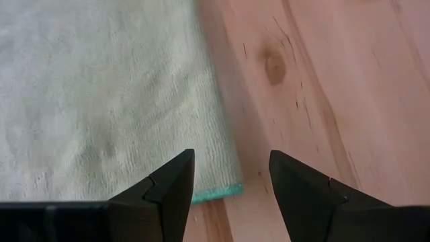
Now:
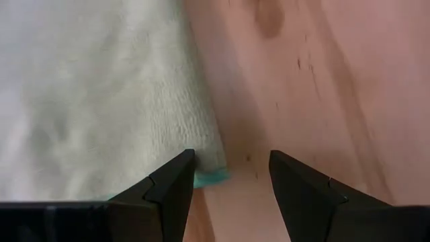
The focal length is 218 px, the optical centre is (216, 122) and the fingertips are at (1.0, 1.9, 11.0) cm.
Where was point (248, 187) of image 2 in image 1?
[260, 198]
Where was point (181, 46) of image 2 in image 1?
[213, 90]
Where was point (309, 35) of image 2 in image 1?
[304, 83]
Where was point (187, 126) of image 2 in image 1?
[215, 149]
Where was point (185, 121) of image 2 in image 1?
[214, 144]
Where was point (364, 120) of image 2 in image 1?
[345, 150]
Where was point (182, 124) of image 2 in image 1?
[211, 146]
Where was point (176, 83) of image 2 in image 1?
[208, 117]
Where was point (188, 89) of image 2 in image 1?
[217, 122]
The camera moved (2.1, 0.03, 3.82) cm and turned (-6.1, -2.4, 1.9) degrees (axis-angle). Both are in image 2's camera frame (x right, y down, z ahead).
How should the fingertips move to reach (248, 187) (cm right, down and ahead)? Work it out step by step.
Match in image 1: (260, 198)
Lens distortion: small
Corrected for the turn = (260, 198) rotated by (6.1, 2.4, -1.9) degrees = (270, 172)
Shift in x = 270 - 248 = 22 px
Pixels from centre = 270 - 216 = 54 px
Depth = (focal length * move right - pixels from centre * move ahead) / shift = (218 * 2.1 - 54 * 3.82) / 22 = (457.8 - 206.28) / 22 = 251.52 / 22 = 11.4 cm
Right of the camera = (x - centre x) * depth / focal length = (248 - 216) * 11.4 / 218 = 1.7 cm
Down from the camera = (y - centre y) * depth / focal length = (187 - 122) * 11.4 / 218 = 3.4 cm
Offset = (right, down, depth) - fingertips = (1.7, 3.4, 11.4) - (1.0, 1.9, 11.0) = (0.7, 1.5, 0.4) cm
Would the fingertips close on that exact spot? maybe
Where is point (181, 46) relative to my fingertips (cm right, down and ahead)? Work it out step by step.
Match in image 1: (213, 90)
Lens distortion: small
Corrected for the turn = (213, 90) rotated by (6.1, 2.4, -1.9) degrees = (221, 66)
Shift in x = 221 - 181 = 40 px
Pixels from centre = 221 - 216 = 5 px
Depth = (focal length * move right - pixels from centre * move ahead) / shift = (218 * 2.1 - 5 * 3.82) / 40 = (457.8 - 19.1) / 40 = 438.7 / 40 = 11.0 cm
Right of the camera = (x - centre x) * depth / focal length = (181 - 216) * 11.0 / 218 = -1.8 cm
Down from the camera = (y - centre y) * depth / focal length = (46 - 122) * 11.0 / 218 = -3.8 cm
Offset = (right, down, depth) - fingertips = (-1.8, -3.8, 11.0) - (1.0, 1.9, 11.0) = (-2.8, -5.7, 0.0) cm
Would the fingertips close on that exact spot? no
